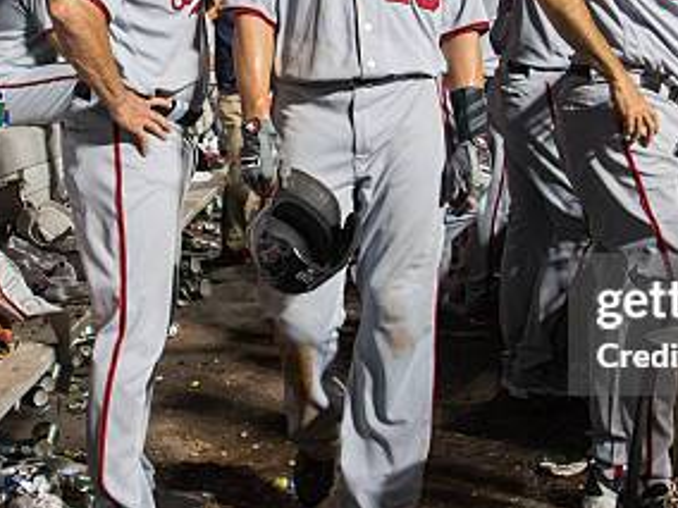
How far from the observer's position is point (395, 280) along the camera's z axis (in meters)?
3.52

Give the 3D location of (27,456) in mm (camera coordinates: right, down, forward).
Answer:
(-884, 575, 4350)

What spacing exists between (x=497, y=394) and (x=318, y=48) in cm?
209

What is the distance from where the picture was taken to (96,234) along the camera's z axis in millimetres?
3509

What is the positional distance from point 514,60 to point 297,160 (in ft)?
5.33

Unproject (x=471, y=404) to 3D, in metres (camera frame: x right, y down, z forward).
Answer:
(0.46, 0.52, 5.14)

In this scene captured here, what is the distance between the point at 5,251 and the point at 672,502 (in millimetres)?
2741

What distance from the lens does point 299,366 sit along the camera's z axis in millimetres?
3789

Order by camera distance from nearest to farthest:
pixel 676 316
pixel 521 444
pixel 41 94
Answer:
pixel 676 316, pixel 521 444, pixel 41 94

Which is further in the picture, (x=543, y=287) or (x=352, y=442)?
(x=543, y=287)

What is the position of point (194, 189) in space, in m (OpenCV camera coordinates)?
(-0.75, -0.34, 7.80)

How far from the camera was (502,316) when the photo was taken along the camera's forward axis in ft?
17.1

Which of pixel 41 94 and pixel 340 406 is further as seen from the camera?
pixel 41 94

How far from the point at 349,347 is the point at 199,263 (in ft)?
6.94

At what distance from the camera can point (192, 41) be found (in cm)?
370

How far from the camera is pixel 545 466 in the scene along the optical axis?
4.30m

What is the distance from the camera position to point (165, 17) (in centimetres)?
361

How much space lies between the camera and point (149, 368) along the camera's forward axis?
11.7 ft

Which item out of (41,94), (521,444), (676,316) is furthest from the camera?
(41,94)

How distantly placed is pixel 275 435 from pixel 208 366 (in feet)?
3.65

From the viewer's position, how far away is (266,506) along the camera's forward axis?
160 inches

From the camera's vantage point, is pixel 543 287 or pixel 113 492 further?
pixel 543 287

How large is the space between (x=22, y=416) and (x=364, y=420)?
5.93 feet
